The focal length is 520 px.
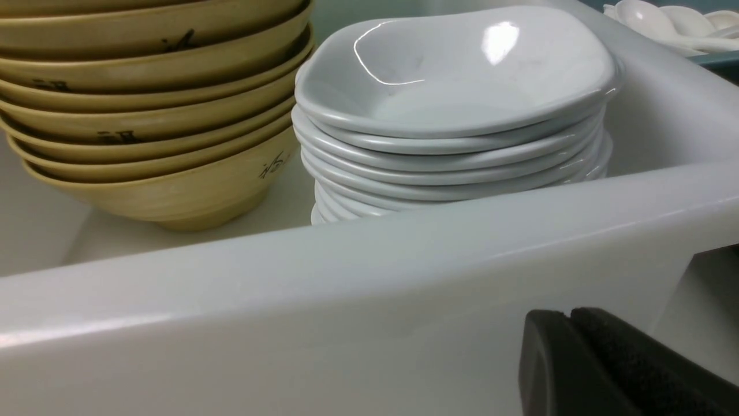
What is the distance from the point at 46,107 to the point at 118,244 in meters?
0.13

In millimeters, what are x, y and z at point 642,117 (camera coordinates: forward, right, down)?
(208, 107, -39)

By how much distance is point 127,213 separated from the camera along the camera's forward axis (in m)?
0.33

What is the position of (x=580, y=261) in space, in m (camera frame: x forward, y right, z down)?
(0.140, 0.056, 0.013)

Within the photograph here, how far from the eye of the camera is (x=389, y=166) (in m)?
0.18

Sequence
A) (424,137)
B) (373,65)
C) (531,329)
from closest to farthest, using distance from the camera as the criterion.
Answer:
(531,329) → (424,137) → (373,65)

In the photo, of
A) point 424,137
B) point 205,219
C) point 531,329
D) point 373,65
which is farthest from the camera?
point 205,219

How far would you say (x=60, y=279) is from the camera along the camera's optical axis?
0.462 ft

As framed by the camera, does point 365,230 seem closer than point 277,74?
Yes

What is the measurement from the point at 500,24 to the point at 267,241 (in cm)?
17.1

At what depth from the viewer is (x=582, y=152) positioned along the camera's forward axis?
18.8 centimetres

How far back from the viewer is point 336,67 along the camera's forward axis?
236 mm

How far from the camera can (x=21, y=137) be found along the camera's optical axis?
0.29 metres

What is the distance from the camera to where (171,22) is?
0.26 metres

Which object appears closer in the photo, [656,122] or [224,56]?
[656,122]

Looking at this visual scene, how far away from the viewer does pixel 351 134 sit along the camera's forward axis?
7.12 inches

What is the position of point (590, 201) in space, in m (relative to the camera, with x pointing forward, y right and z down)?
(0.147, 0.061, -0.003)

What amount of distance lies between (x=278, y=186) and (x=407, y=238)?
0.30 metres

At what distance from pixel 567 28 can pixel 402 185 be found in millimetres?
113

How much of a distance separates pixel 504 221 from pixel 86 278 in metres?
0.11

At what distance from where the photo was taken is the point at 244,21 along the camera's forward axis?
287 millimetres

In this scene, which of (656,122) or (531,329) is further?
(656,122)

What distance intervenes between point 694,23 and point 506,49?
1.053ft
